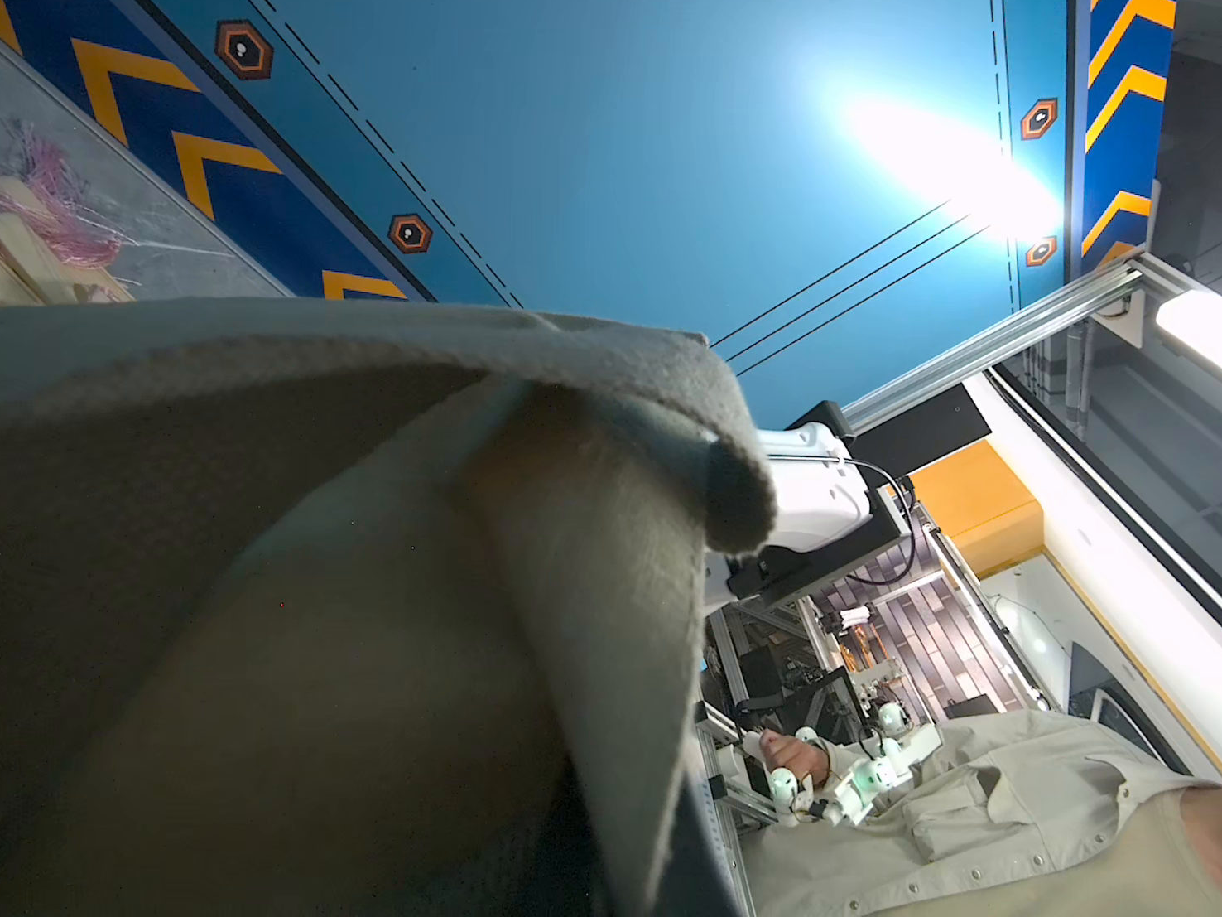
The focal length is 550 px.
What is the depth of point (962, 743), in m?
0.885
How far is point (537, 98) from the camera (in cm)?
55.4
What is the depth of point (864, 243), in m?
0.716
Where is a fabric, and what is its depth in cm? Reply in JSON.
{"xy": [1027, 794], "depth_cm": 77.8}
